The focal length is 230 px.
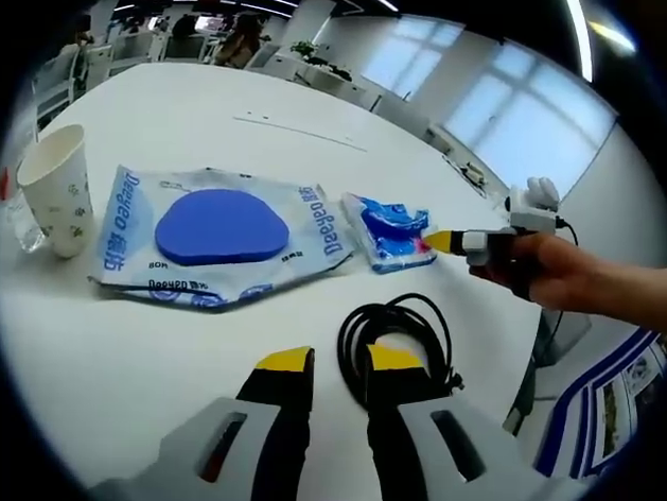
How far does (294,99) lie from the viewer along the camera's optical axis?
532mm

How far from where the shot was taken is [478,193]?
108.0 cm

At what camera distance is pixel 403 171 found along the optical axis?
0.494 m

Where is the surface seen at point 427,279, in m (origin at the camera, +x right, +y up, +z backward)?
(0.115, -0.036, -0.255)

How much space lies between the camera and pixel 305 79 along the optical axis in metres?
2.485

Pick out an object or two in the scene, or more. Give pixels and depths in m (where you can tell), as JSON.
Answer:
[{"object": "larger blue-disc pouch", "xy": [220, 236], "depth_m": 0.150}, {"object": "coiled black cable", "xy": [402, 334]}]

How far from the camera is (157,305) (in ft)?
0.348

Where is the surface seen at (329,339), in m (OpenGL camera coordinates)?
(-0.003, -0.063, -0.152)

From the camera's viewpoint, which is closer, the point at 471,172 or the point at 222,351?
the point at 222,351

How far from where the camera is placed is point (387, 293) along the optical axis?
208mm

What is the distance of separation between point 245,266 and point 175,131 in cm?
23.8

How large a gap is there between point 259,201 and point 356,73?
4.276m

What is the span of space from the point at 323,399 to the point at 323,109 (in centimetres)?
68.8

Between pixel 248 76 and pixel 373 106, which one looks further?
pixel 373 106

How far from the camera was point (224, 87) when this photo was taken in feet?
1.308

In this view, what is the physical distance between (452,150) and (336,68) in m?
2.148

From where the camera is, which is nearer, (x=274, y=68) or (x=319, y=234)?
(x=319, y=234)

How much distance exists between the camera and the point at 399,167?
0.500 metres
